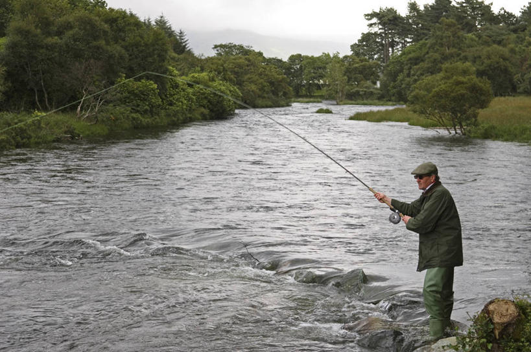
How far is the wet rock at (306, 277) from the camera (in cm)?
955.5
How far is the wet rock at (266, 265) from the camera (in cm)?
1031.2
